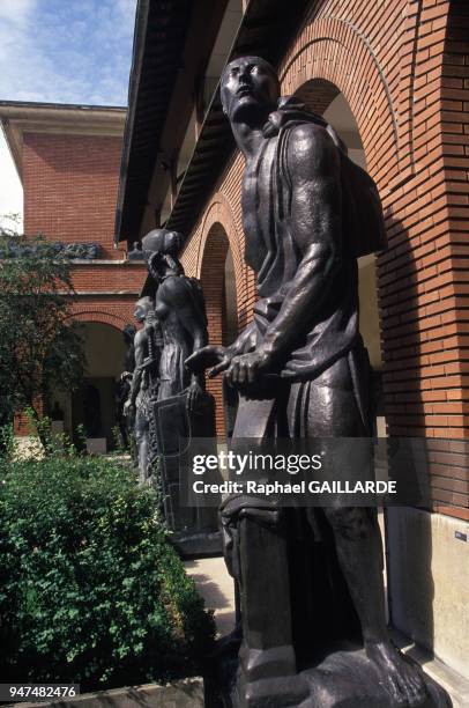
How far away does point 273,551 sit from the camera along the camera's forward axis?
2.34m

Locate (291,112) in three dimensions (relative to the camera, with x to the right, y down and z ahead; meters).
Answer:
(0.25, -1.06, 2.64)

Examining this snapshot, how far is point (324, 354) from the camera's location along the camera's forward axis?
2.39 meters

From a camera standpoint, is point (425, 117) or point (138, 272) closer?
point (425, 117)

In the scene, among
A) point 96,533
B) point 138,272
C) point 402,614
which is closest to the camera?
point 96,533

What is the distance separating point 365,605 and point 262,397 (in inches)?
35.8

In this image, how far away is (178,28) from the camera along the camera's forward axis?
8906 millimetres

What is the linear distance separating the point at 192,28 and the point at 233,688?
352 inches

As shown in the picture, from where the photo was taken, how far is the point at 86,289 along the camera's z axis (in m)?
18.9

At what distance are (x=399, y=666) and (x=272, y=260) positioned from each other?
1.72 metres

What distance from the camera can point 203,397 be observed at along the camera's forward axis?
536 cm

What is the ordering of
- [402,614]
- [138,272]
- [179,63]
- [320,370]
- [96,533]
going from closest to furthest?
[320,370] → [96,533] → [402,614] → [179,63] → [138,272]

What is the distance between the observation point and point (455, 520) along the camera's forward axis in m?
3.12

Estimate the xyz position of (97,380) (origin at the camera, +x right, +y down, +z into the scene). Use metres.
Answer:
(-5.02, 0.95, 22.02)

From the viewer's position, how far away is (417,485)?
11.5 ft

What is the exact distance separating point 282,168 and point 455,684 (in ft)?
8.41

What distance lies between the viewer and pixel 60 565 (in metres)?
2.78

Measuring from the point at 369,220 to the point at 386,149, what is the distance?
145 centimetres

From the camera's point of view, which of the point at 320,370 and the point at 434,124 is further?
the point at 434,124

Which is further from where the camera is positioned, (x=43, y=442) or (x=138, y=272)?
(x=138, y=272)

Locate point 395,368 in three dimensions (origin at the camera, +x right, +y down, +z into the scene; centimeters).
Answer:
(101, 9, 377)

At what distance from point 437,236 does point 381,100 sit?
1.22 m

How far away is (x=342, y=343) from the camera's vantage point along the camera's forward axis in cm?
242
